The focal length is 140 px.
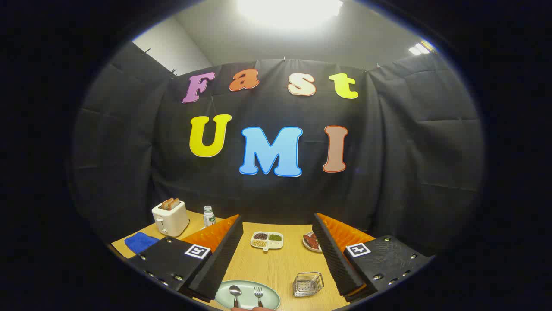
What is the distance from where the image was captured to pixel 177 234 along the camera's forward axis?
1.500 ft

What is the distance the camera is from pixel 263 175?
2.485 feet

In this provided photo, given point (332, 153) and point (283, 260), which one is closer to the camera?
point (283, 260)

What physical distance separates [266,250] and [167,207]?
20.36 inches

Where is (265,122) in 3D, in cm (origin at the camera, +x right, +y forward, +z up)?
(-7.7, 74.7, 24.3)

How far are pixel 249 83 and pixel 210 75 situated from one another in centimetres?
35.4

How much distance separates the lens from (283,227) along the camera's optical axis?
75.5 cm

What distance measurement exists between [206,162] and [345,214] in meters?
0.92

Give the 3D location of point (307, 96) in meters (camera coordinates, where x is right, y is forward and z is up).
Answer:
(0.164, 0.733, 0.427)

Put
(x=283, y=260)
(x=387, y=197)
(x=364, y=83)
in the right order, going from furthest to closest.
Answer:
(x=364, y=83)
(x=387, y=197)
(x=283, y=260)

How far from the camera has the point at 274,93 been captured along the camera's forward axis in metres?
0.74

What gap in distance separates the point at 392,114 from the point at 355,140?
319 millimetres

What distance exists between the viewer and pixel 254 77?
29.30 inches

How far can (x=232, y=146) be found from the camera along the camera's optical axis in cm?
76.0

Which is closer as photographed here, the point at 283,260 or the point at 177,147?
the point at 283,260

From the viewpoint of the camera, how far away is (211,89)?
0.76m

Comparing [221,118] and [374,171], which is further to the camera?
[221,118]

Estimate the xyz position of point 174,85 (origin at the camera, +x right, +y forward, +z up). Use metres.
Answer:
(-0.897, 0.771, 0.735)

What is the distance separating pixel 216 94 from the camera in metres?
0.76

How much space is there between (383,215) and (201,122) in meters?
1.30

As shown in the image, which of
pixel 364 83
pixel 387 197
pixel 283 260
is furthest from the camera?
pixel 364 83

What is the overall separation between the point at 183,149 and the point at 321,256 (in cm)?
104.1

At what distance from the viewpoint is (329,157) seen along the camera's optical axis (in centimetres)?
73.6
